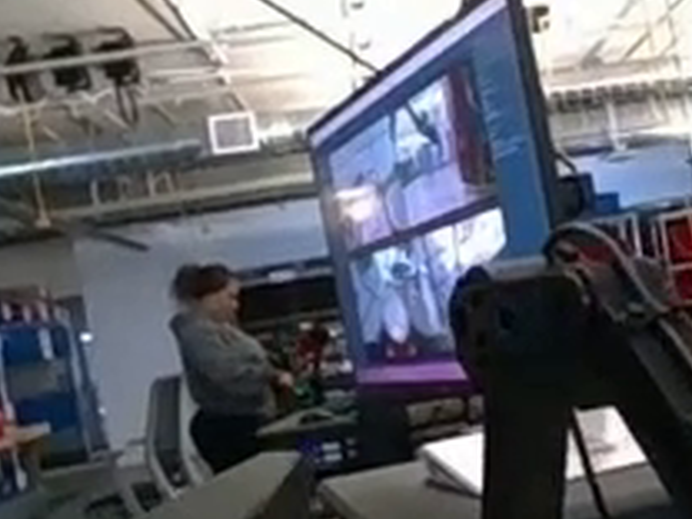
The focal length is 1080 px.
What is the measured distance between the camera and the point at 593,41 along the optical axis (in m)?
5.199

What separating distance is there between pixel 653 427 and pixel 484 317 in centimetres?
14.1

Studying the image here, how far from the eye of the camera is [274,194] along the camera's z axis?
552.6cm

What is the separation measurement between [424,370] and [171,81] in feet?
14.215

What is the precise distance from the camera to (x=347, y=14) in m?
5.058

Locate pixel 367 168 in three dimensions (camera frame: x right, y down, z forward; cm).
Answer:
(3.5, -12.3, 148.9)

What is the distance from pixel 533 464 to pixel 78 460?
190.84 inches

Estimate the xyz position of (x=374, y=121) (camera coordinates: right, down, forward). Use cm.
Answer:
(4.3, -18.1, 144.9)

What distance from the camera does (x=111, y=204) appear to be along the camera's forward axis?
18.031ft

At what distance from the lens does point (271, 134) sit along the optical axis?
5.486 m

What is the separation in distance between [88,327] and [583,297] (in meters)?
5.140

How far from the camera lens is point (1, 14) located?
5166mm

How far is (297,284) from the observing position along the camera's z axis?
5.388 m

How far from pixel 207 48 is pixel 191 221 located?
847mm

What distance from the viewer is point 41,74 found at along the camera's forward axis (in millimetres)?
5441

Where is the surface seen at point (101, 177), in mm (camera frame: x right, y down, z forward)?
(-1154, -388, 5548)

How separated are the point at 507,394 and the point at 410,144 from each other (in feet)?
2.580

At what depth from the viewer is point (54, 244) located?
5.538m
